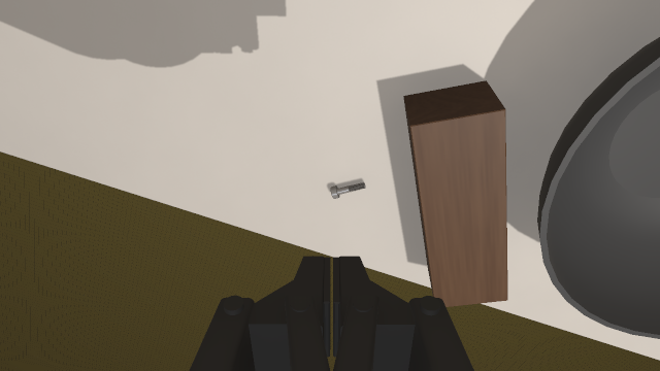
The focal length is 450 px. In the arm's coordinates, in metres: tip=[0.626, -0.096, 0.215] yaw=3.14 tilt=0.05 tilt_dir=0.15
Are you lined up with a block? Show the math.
Block: at (461, 190)
Spot straight below the gripper: (344, 95)
Offset right in the picture ≈ 0.060 m
Offset up in the picture ≈ -0.034 m
Picture right, in the arm's axes = (cos(yaw), sin(yaw)) = (cos(3.14), sin(3.14)) = (-1.000, 0.002)
Picture up, in the arm's axes = (-sin(yaw), cos(yaw)) = (-0.002, -1.000)
Move = offset right × picture right + offset up × picture up = 0.060 × (-1.000, 0.002) + (-0.034) × (-0.002, -1.000) = (-0.060, 0.034) m
Target = tip + move = (0.626, -0.096) + (-0.060, 0.034) = (0.566, -0.062) m
Length of the move = √((-0.060)² + 0.034²) = 0.069 m
Lined up (within 0.02 m)? 0.069 ≥ 0.02, so no
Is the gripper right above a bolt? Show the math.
Bolt: at (344, 190)
Spot straight below the gripper: (344, 95)
Offset right in the picture ≈ 0.001 m
Offset up in the picture ≈ -0.057 m
Picture right, in the arm's axes = (cos(yaw), sin(yaw)) = (cos(3.14), sin(3.14)) = (-1.000, 0.002)
Picture up, in the arm's axes = (-sin(yaw), cos(yaw)) = (-0.002, -1.000)
Move = offset right × picture right + offset up × picture up = 0.001 × (-1.000, 0.002) + (-0.057) × (-0.002, -1.000) = (-0.001, 0.057) m
Target = tip + move = (0.626, -0.096) + (-0.001, 0.057) = (0.625, -0.039) m
Length of the move = √((-0.001)² + 0.057²) = 0.057 m
Lined up (within 0.02 m)? 0.057 ≥ 0.02, so no
